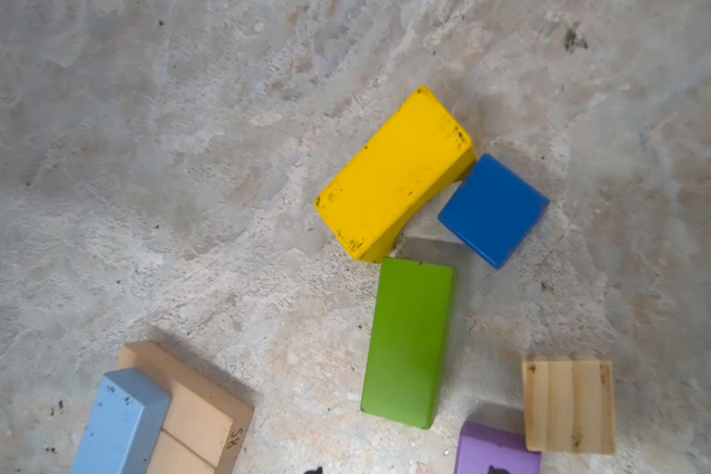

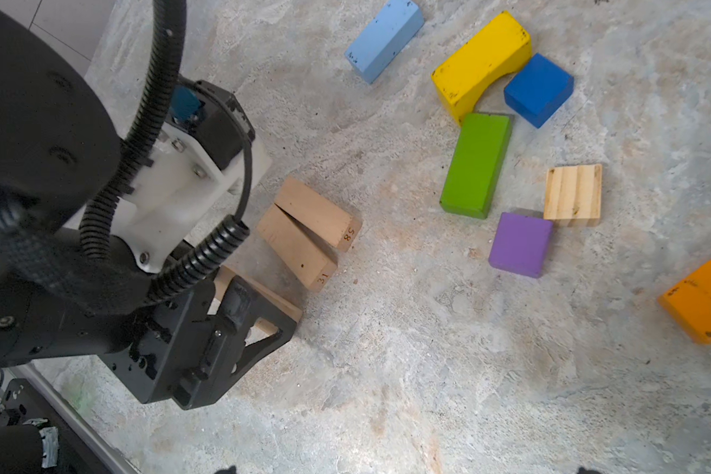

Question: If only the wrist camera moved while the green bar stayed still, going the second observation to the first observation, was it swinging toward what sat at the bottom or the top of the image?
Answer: the top

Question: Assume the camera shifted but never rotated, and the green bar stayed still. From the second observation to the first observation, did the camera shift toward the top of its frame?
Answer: yes

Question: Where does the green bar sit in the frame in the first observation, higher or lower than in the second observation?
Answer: lower

